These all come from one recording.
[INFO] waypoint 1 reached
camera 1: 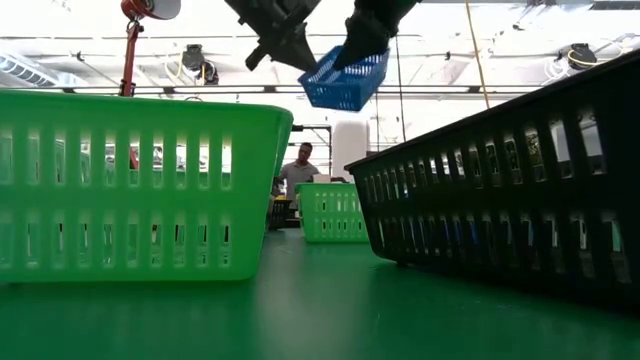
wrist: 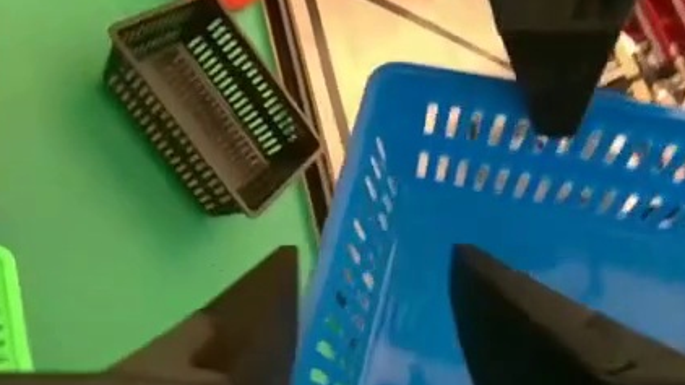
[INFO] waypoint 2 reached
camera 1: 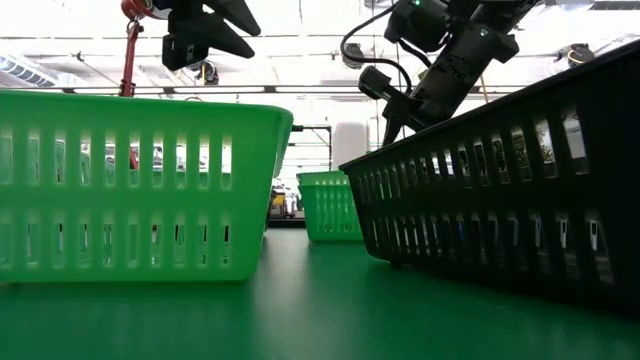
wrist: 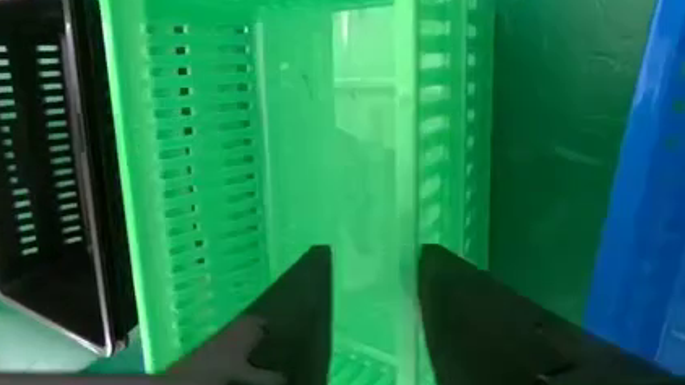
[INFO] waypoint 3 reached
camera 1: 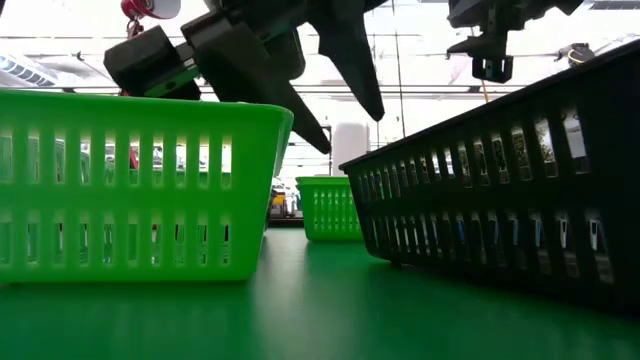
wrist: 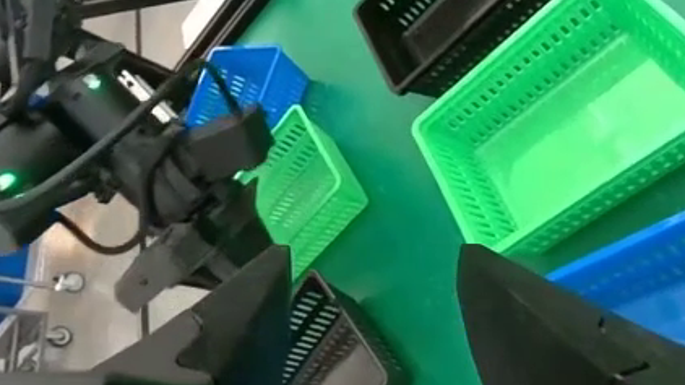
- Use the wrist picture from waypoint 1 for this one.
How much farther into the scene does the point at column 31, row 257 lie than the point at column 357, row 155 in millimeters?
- About 143mm further away.
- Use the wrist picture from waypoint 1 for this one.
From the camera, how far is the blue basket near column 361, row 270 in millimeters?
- Approximately 165mm.
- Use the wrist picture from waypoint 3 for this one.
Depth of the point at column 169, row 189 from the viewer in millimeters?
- It's about 338mm away.
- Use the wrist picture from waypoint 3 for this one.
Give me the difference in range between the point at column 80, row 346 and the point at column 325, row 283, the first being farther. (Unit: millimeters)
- My estimate is 2348mm.
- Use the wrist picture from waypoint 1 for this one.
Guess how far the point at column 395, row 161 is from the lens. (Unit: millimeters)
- The point at column 395, row 161 sits about 184mm away.
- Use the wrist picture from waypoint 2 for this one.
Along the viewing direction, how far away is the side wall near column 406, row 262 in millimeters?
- Somewhere near 109mm.
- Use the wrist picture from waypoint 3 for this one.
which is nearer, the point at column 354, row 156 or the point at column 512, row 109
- Looks like the point at column 512, row 109.
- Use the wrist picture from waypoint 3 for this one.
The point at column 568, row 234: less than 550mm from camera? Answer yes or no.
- yes
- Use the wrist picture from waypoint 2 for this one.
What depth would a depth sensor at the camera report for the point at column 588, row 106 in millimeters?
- 152mm, roughly.
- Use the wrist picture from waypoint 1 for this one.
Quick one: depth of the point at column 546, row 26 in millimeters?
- About 136mm.
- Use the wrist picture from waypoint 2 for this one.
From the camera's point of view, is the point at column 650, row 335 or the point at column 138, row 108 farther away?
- The point at column 138, row 108 is deeper.
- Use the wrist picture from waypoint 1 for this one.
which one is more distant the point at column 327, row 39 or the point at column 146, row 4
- That's the point at column 327, row 39.
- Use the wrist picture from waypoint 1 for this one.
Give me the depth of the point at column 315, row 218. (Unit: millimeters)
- Maybe 479mm.
